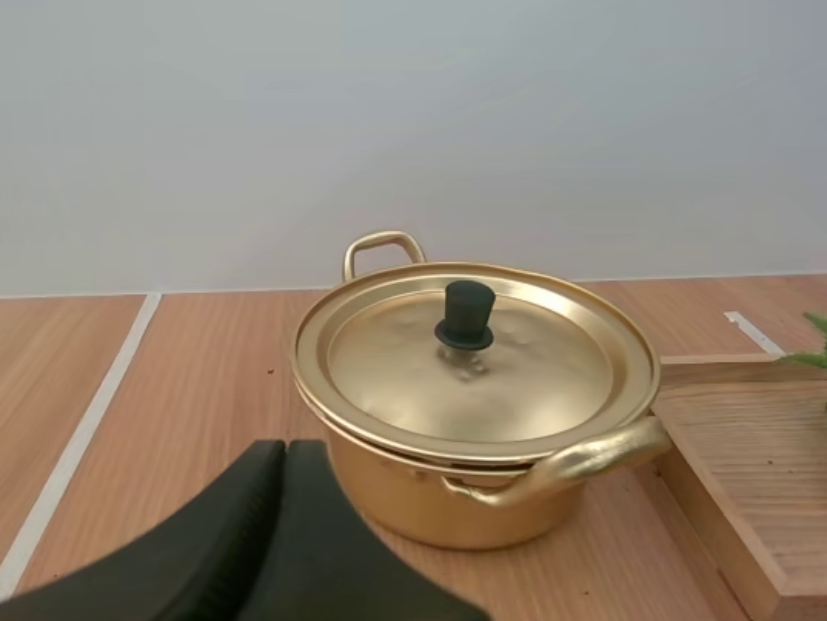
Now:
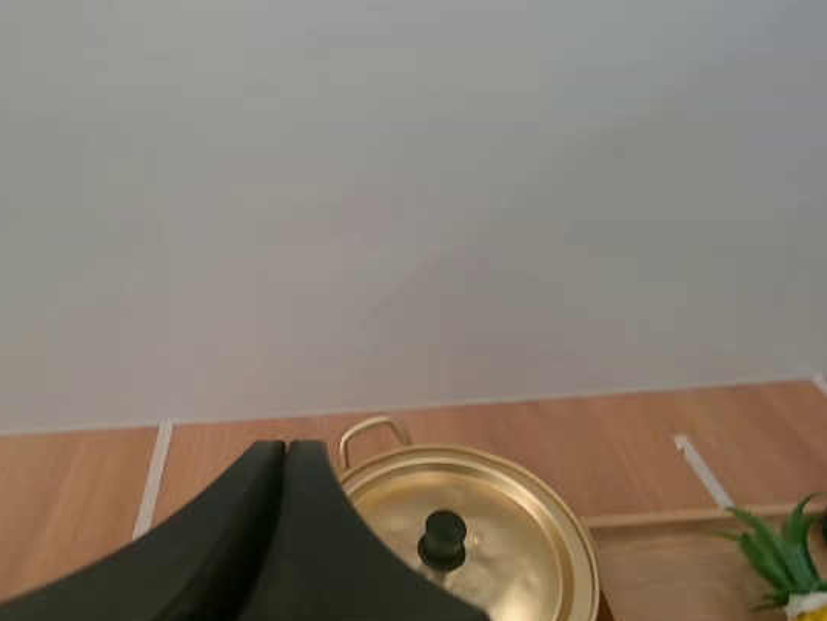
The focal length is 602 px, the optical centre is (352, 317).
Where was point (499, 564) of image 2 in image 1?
[535, 348]
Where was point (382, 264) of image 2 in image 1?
[398, 92]
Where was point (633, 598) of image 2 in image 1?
[693, 435]
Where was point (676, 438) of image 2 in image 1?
[728, 314]
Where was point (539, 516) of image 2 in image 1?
[580, 319]
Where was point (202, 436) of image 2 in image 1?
[193, 304]
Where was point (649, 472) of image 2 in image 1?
[698, 339]
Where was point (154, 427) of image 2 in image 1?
[141, 296]
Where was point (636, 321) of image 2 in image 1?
[678, 183]
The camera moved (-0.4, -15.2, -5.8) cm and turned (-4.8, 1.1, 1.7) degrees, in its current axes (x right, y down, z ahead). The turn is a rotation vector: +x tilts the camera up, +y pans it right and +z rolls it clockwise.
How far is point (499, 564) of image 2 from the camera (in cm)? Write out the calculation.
Same point in image 1: (535, 348)
Lens distortion: small
Without the rotation = (535, 348) rotated by (4.8, -1.1, -1.7) degrees = (522, 292)
Shift in y = 292 - 564 = -272 px
Pixels from centre = 292 - 317 = -25 px
Depth = (focal length · move down - pixels from centre · move ahead) / shift = (602 · (-15.2) - (-25) · (-5.8)) / (-272) = (-9150.4 - 145) / (-272) = -9295.4 / (-272) = 34.2 cm
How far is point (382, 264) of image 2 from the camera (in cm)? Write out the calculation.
Same point in image 1: (398, 92)
Lens distortion: small
Without the rotation = (398, 92) rotated by (4.8, -1.1, -1.7) degrees = (380, 32)
Shift in y = 32 - 264 = -232 px
Pixels from centre = 32 - 317 = -285 px
Depth = (focal length · move down - pixels from centre · move ahead) / shift = (602 · (-15.2) - (-285) · (-5.8)) / (-232) = (-9150.4 - 1653) / (-232) = -10803.4 / (-232) = 46.6 cm
